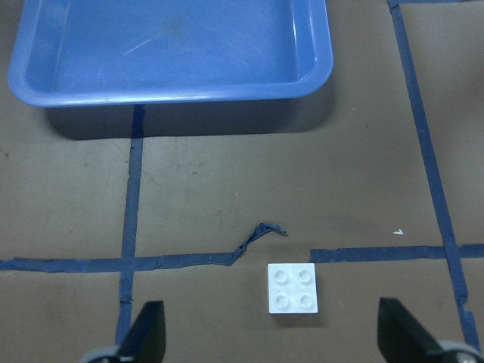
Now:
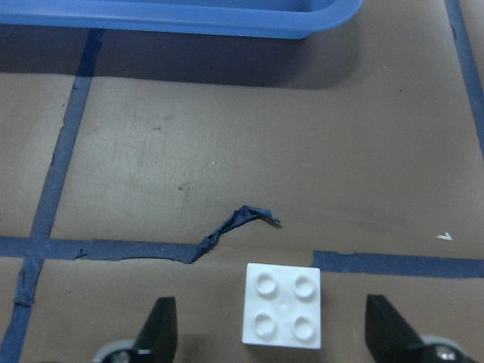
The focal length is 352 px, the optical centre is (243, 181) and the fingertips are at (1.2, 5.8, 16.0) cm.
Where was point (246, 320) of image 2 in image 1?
[270, 299]
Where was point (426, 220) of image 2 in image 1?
[385, 222]
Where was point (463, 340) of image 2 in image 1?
[414, 301]
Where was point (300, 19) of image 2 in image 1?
[288, 89]
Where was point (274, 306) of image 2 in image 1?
[287, 289]
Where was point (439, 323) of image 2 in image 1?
[396, 290]
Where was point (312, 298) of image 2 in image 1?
[310, 282]
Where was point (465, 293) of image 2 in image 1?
[413, 269]
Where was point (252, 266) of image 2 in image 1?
[271, 265]
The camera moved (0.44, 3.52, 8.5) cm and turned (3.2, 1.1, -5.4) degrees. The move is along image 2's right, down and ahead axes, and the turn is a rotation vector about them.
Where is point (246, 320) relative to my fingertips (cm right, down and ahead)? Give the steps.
Match in image 1: (270, 299)
Lens distortion: small
Corrected for the turn = (270, 299) rotated by (-3.2, -1.1, 5.4) degrees = (251, 323)
Parallax in x = 251 - 246 = 5 px, too small to triangulate
Depth by eye: about 14.6 cm
Right of the camera = (x - centre x) * depth / focal length = (246 - 243) * 14.6 / 352 = 0.1 cm
Down from the camera = (y - centre y) * depth / focal length = (320 - 181) * 14.6 / 352 = 5.8 cm
From the fingertips = (right, down, depth) - fingertips = (0.1, 5.8, 14.6) - (1.2, 5.8, 16.0) = (-1.1, 0.0, -1.4) cm
Would closing now pinch that exact spot? yes
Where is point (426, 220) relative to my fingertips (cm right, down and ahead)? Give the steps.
Match in image 1: (385, 222)
Lens distortion: small
Corrected for the turn = (385, 222) rotated by (-3.2, -1.1, 5.4) degrees = (373, 255)
Parallax in x = 373 - 426 = -53 px
Pixels from centre = 373 - 243 = 130 px
Depth = (focal length * move right - pixels from centre * move ahead) / parallax = (352 * 0.44 - 130 * 8.5) / (-53) = (154.88 - 1105) / (-53) = -950.12 / (-53) = 17.9 cm
Right of the camera = (x - centre x) * depth / focal length = (426 - 243) * 17.9 / 352 = 9.3 cm
Down from the camera = (y - centre y) * depth / focal length = (220 - 181) * 17.9 / 352 = 2.0 cm
From the fingertips = (right, down, depth) - fingertips = (9.3, 2.0, 17.9) - (1.2, 5.8, 16.0) = (8.1, -3.8, 1.9) cm
Would closing now pinch that exact spot? no
